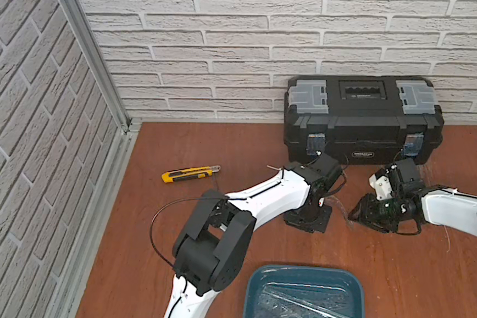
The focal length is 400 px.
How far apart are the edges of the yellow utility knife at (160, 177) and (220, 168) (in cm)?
16.2
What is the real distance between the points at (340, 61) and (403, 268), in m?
0.570
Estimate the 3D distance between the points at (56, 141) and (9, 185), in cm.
18.2
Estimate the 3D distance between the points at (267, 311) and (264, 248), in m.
0.151
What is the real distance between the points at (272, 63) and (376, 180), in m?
0.438
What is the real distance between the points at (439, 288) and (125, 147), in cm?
94.5
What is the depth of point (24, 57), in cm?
80.7
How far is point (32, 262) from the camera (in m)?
0.840
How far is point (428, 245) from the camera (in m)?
0.976
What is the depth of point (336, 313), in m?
0.862
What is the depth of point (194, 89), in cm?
117.2
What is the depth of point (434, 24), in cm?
101.6
